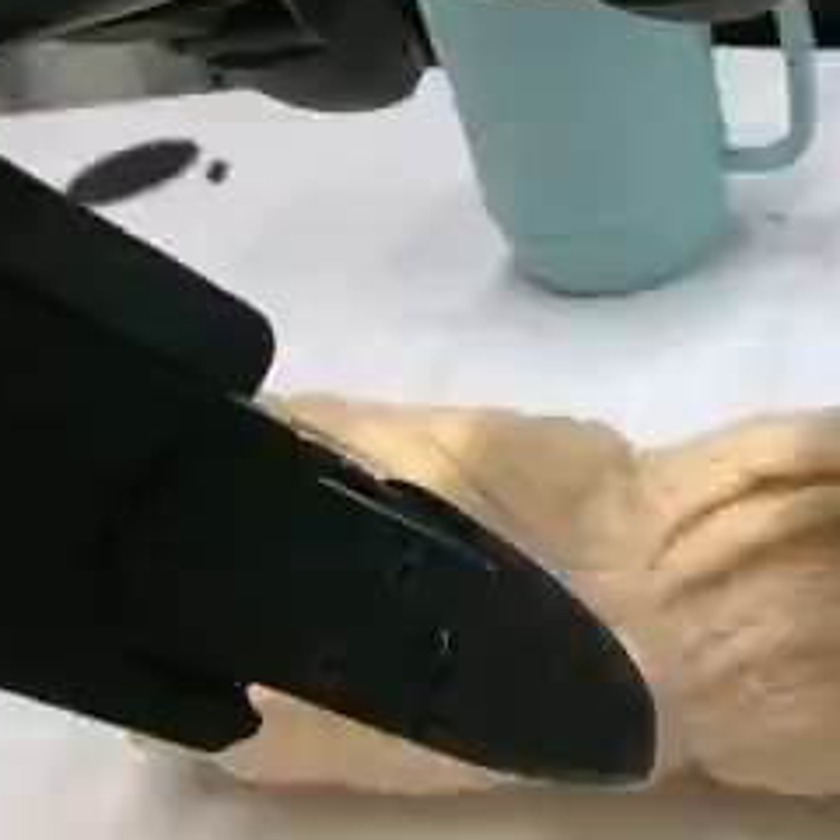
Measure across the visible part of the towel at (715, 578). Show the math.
True span ≈ 5.6 cm
Opposite edges: (710, 779), (719, 429)
Span in pixels = √((719 − 710)² + (779 − 429)²) = 350 px
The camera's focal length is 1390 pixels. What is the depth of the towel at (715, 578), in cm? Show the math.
Distance = focal length × true span ÷ span in pixels = 1390 × 5.6 ÷ 350 = 22.2 cm
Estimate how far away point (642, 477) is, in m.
0.223
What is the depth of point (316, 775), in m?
0.245
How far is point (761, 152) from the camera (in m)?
0.422
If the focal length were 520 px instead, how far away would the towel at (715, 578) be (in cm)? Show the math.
Distance = focal length × true span ÷ span in pixels = 520 × 5.6 ÷ 350 = 8.3 cm
